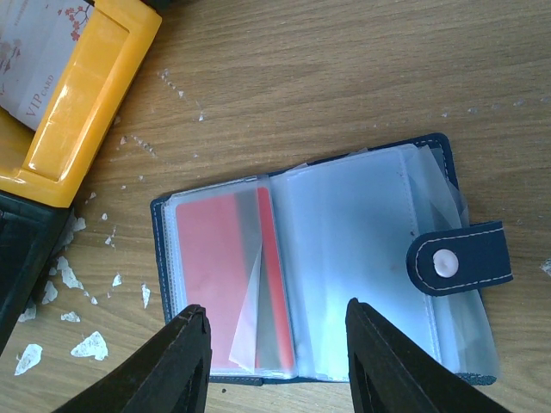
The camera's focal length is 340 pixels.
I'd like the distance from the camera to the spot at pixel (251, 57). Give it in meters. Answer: About 0.180 meters.
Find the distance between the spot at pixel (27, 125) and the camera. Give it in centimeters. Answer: About 21.9 centimeters.
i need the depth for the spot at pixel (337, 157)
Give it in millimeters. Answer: About 155 millimeters.
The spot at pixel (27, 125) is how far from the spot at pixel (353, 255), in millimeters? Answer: About 223 millimeters.
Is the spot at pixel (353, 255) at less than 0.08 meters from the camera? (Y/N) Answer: N.
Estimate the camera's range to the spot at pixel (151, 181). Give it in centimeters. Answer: About 20.4 centimeters.
